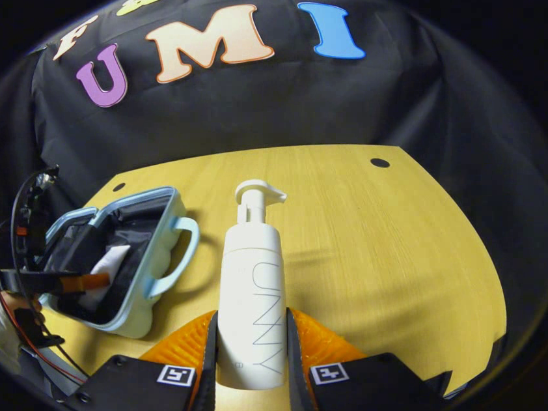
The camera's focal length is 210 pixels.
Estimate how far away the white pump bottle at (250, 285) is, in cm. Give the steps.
Physical span ≈ 4.2 cm
Edges: (220, 285), (284, 285)
Span in the image = 284 - 220 = 64 px
Depth = focal length · physical span / span in the image = 210 · 4.2 / 64 = 13.8 cm
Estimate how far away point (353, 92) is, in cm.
48.7
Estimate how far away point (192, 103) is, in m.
0.56
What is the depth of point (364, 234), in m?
0.34
